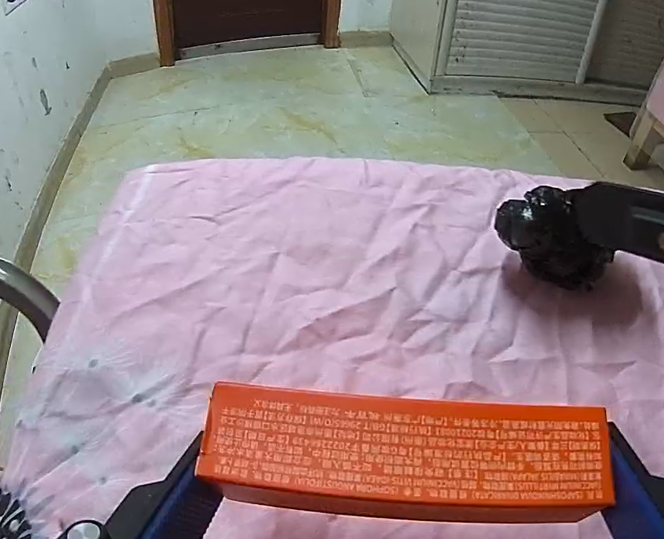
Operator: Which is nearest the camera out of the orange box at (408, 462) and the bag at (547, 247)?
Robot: orange box
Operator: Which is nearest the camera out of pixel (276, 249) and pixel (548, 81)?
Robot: pixel (276, 249)
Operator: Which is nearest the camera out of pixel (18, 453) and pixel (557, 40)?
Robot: pixel (18, 453)
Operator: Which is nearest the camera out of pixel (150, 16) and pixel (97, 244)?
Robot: pixel (97, 244)
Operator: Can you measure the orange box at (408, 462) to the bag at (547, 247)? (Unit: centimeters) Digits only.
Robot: 12.3
